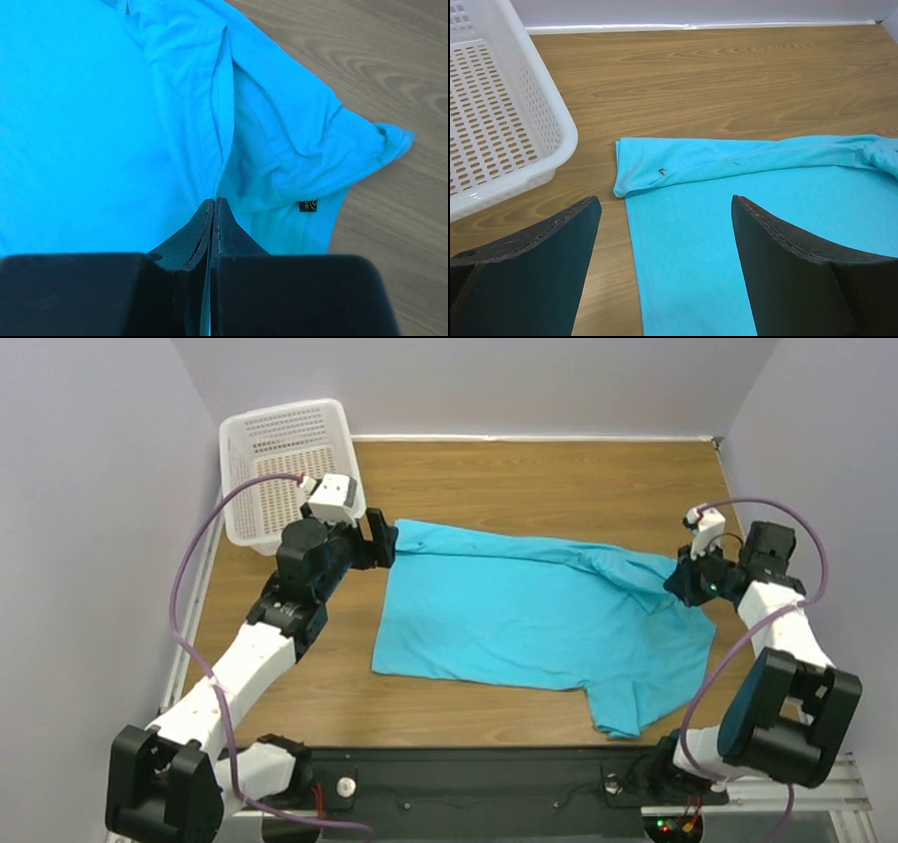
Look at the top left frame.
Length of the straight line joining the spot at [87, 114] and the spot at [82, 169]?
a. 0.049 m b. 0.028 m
a.

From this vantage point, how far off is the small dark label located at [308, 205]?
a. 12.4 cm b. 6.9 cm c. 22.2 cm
c.

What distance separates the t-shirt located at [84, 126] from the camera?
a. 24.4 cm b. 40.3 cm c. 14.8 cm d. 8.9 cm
a.

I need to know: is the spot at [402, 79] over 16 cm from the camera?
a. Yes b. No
a.

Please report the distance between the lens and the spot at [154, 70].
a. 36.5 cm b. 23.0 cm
b.

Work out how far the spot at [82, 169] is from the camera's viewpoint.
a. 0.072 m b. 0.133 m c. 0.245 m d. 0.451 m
c.

